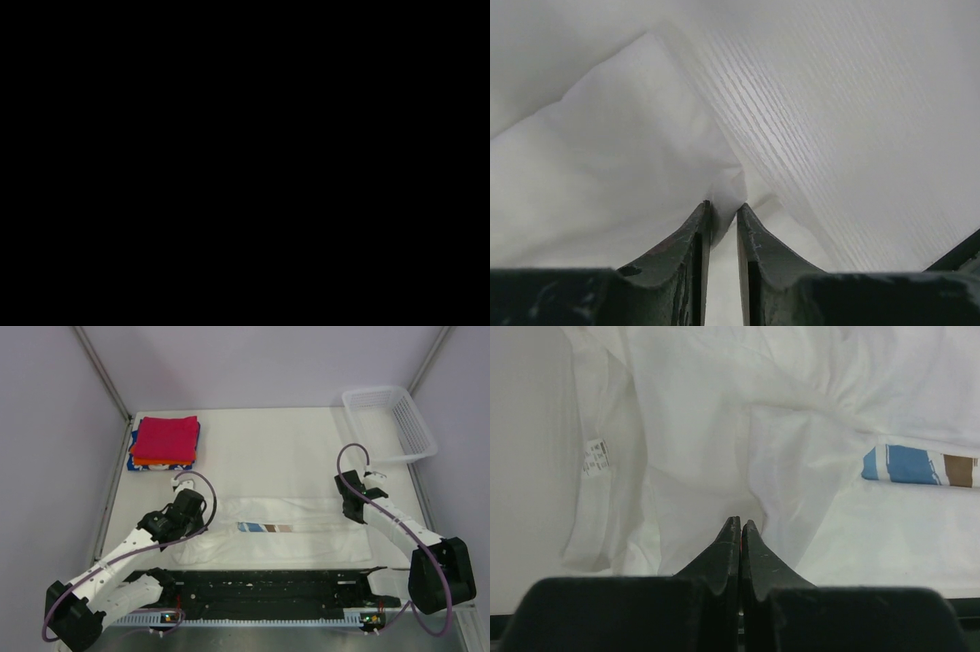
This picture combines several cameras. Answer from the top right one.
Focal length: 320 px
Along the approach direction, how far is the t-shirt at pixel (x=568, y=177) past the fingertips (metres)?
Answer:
0.029 metres more.
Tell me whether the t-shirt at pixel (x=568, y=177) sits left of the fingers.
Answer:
yes
